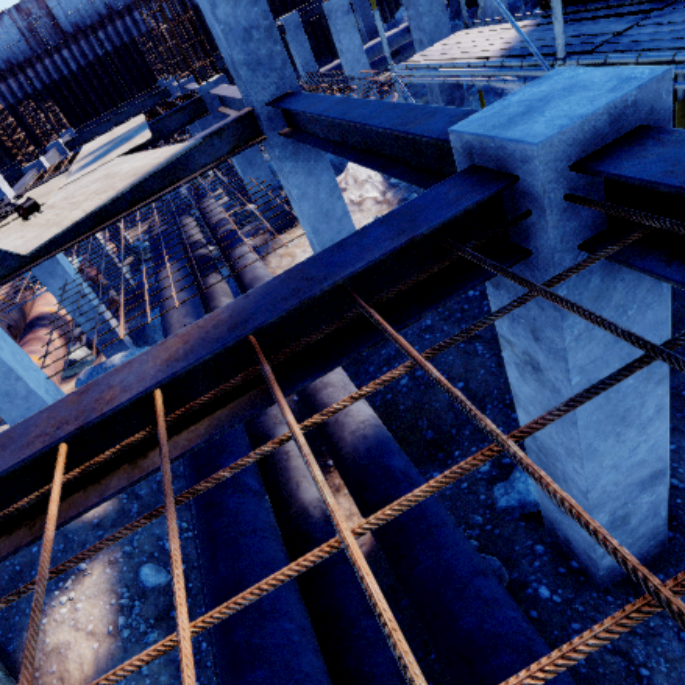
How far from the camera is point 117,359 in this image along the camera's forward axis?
10.7 m

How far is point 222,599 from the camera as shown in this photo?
3.39 meters

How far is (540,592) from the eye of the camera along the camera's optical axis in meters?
3.98

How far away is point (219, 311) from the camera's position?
219 cm

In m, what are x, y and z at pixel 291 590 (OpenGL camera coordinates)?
(-0.38, -1.78, -3.49)

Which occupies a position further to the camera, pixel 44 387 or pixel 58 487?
pixel 44 387

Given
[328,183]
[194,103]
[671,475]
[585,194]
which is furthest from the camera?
[194,103]

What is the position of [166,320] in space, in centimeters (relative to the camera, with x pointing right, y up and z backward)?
(-272, 33, -750)

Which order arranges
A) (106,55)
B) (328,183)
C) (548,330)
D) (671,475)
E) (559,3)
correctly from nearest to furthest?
(548,330) < (671,475) < (559,3) < (328,183) < (106,55)

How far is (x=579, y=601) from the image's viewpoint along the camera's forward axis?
385 cm

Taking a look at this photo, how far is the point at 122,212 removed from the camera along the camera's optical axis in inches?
247

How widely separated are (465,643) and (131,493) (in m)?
6.83

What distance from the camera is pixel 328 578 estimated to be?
3.96m

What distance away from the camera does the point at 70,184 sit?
7.48 m

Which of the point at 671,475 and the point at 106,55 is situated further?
the point at 106,55

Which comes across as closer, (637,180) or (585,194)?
(637,180)

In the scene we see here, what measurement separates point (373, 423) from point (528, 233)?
10.8 ft

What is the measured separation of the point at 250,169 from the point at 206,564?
30.7 ft

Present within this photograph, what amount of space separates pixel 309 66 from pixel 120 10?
39.5ft

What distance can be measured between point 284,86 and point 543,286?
5.43 metres

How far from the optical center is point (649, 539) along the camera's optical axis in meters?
3.76

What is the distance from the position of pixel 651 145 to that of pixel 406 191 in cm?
1063

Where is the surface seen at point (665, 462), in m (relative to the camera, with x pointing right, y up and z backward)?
(2.06, -0.78, -3.32)
